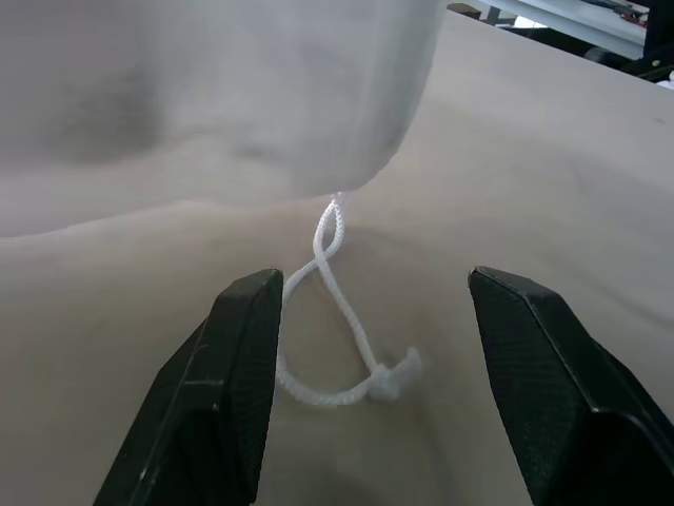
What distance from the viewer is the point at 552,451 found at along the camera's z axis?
0.065m

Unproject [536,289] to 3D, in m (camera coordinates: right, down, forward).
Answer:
(0.038, 0.006, 0.078)

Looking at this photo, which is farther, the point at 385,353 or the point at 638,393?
the point at 385,353

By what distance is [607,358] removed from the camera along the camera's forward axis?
0.063 m

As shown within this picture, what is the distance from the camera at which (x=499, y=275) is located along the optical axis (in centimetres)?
9.2

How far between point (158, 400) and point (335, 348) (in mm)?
62

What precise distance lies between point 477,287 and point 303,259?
63 mm

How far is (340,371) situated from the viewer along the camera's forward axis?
111 millimetres

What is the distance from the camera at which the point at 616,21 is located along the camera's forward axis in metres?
0.874

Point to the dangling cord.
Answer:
[352, 320]

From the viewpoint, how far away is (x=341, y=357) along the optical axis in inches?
4.51

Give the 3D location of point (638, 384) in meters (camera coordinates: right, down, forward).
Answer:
(0.045, 0.019, 0.062)

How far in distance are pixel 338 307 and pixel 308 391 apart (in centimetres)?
3.2

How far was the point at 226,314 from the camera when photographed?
73 millimetres

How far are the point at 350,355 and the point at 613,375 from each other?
6.7cm

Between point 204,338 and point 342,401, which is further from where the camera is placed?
point 342,401

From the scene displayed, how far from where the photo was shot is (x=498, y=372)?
87 millimetres

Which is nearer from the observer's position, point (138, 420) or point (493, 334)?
point (138, 420)
